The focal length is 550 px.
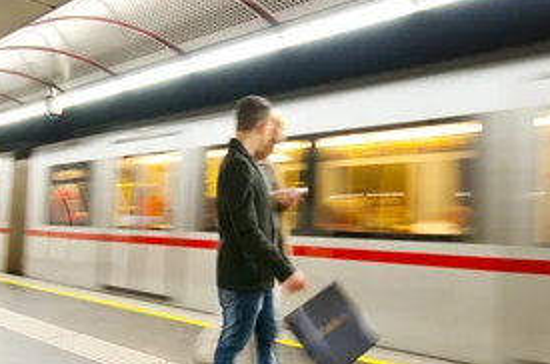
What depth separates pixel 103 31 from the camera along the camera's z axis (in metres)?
6.06

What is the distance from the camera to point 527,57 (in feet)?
15.1

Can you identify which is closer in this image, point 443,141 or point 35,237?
point 443,141

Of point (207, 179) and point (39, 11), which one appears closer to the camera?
point (39, 11)

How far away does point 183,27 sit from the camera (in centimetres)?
573

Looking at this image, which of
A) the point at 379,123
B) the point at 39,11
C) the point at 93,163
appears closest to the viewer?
the point at 39,11

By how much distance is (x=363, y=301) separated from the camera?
5152mm

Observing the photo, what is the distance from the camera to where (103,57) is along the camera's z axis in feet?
22.0

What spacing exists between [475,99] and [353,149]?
113 centimetres

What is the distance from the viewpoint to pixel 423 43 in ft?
19.1

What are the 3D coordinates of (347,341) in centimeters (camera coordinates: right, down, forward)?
(36, 84, 294)

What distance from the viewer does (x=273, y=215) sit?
3.19 m

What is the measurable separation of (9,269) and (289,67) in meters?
6.73

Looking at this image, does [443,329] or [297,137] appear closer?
[443,329]

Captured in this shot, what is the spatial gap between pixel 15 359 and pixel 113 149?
13.9 feet

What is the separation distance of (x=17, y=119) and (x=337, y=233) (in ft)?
22.5

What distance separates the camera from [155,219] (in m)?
7.10

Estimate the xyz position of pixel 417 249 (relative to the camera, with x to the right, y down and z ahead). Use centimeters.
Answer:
(118, 58, 489)

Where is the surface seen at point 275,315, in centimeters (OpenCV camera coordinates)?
(-2, 81, 333)

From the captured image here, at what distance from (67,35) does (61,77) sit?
4.64 feet

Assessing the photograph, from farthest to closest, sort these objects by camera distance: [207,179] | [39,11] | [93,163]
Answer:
[93,163] → [207,179] → [39,11]

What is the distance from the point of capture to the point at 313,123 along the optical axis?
18.6 feet

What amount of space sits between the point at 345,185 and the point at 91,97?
4.24 metres
